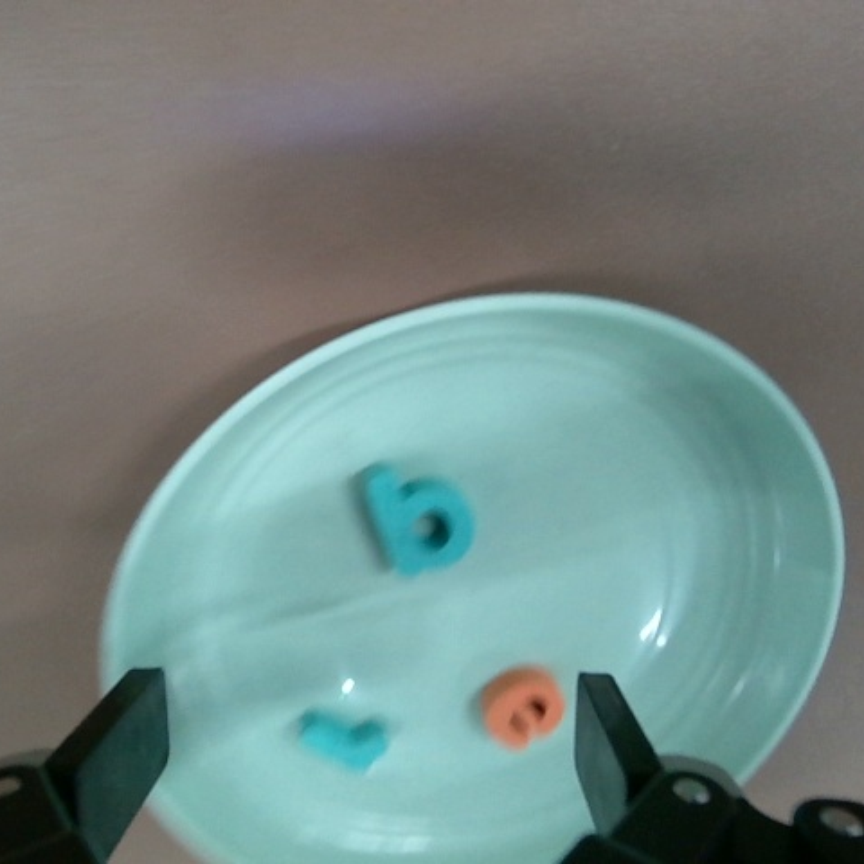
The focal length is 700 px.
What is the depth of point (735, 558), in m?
0.20
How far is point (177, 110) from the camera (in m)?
0.15
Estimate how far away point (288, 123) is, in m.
0.16
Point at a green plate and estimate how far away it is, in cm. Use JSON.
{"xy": [746, 452], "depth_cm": 18.4}
